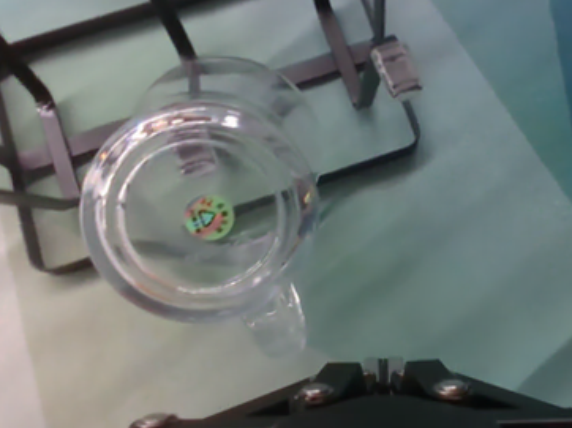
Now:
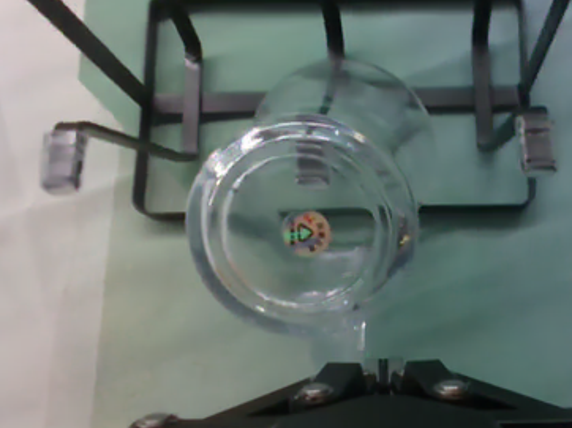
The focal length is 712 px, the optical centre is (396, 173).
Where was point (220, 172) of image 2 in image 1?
[103, 189]
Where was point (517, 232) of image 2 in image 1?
[415, 173]
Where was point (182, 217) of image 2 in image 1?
[86, 261]
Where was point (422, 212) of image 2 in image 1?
[322, 181]
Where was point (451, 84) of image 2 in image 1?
[310, 55]
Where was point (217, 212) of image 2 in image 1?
[114, 231]
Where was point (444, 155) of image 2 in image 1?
[325, 123]
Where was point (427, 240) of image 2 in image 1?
[335, 207]
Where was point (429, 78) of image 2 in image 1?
[288, 56]
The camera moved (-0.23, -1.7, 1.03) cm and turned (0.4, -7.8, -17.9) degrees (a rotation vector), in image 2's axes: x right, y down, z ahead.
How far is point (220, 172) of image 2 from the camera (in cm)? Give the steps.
Same point in image 1: (103, 189)
Lens distortion: small
Without the rotation = (103, 189) rotated by (-0.4, 7.8, 17.9) degrees = (218, 121)
Disparity in y = 121 - 172 = -51 px
Pixels from centre = 121 - 173 = -52 px
Depth = (focal length · move down - pixels from centre · move ahead) / disparity = (712 · (-1.7) - (-52) · 1.03) / (-51) = (-1210.4 - (-53.56)) / (-51) = -1156.84 / (-51) = 22.7 cm
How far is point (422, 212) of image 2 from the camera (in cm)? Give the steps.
Same point in image 1: (322, 181)
Lens distortion: small
Without the rotation = (322, 181) rotated by (-0.4, 7.8, 17.9) degrees = (418, 178)
Disparity in y = 178 - 212 = -34 px
Pixels from centre = 178 - 173 = 5 px
Depth = (focal length · move down - pixels from centre · move ahead) / disparity = (712 · (-1.7) - 5 · 1.03) / (-34) = (-1210.4 - 5.15) / (-34) = -1215.55 / (-34) = 35.8 cm
